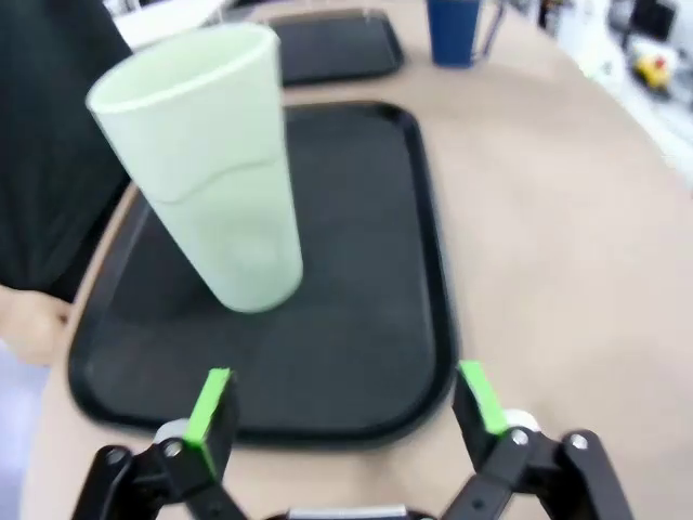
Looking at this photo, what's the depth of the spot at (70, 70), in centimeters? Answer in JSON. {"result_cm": 29.8}
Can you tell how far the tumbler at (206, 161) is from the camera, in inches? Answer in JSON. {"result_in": 5.9}
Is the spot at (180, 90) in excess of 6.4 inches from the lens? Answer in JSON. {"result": false}
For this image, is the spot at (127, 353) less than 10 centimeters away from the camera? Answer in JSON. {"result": false}
